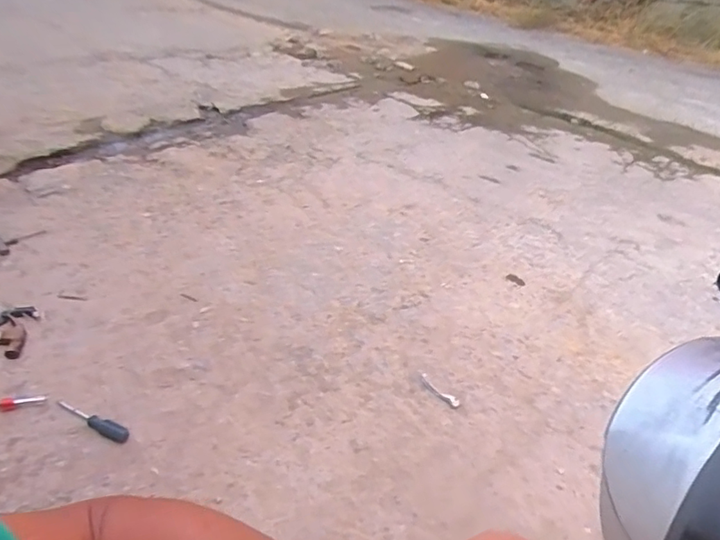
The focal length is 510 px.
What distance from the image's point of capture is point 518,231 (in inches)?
77.23

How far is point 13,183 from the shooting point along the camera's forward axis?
6.699 feet

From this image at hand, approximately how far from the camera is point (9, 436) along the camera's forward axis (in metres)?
1.051

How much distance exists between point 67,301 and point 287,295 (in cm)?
60.1

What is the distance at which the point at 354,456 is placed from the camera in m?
1.081

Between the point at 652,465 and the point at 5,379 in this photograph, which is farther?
the point at 5,379

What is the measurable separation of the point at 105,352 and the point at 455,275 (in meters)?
1.053

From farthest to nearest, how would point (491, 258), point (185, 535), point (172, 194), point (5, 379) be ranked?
1. point (172, 194)
2. point (491, 258)
3. point (5, 379)
4. point (185, 535)

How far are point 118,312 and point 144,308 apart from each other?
0.214 feet

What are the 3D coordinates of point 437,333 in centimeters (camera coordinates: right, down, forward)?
(21.9, 18.0, 143.4)

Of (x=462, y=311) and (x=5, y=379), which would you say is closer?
(x=5, y=379)

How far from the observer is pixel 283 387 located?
1.225 metres

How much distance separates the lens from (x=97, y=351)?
126.4 cm

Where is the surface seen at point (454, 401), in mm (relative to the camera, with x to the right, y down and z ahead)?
(231, 321, 1246)

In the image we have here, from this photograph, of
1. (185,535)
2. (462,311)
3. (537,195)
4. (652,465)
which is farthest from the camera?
(537,195)

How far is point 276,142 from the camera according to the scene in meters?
2.482

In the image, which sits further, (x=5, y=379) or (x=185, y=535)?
(x=5, y=379)

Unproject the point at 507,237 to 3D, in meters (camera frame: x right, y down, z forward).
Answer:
(0.556, -0.122, 1.917)

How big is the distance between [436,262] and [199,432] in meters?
0.955

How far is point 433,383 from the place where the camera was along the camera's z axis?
4.197 ft

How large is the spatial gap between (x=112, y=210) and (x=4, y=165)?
75.6cm

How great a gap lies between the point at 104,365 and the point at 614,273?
1.631m

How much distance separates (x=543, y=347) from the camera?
143.5 centimetres
